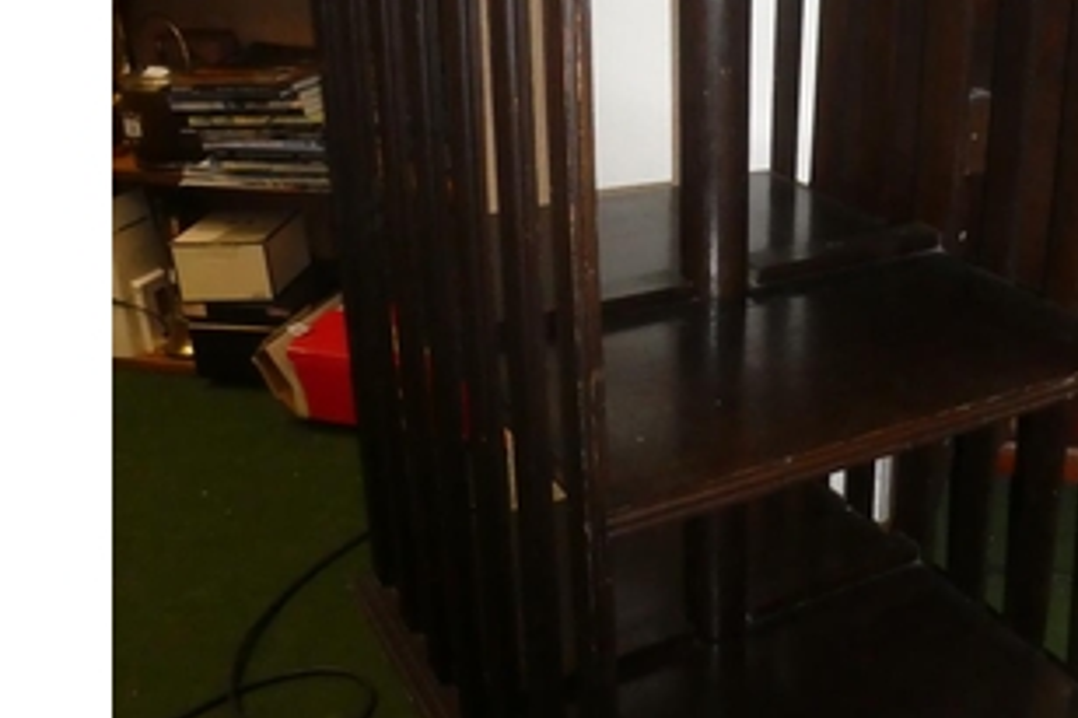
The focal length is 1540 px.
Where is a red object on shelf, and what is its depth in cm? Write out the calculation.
Pixel: (313, 366)
Edge pixels: (302, 313), (320, 422)
Apparent span = sqrt((320 - 302)**2 + (422 - 313)**2) = 110 px
True span ~ 12.3 cm
Depth = focal length * true span / apparent span = 1540 * 12.3 / 110 = 172.2 cm
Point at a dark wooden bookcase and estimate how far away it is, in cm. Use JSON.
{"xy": [785, 316], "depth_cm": 109.3}
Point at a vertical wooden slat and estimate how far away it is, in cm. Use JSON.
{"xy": [579, 208], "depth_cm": 82.9}
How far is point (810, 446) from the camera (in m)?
0.934
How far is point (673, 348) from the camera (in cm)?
104.4
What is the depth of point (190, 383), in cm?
190.0
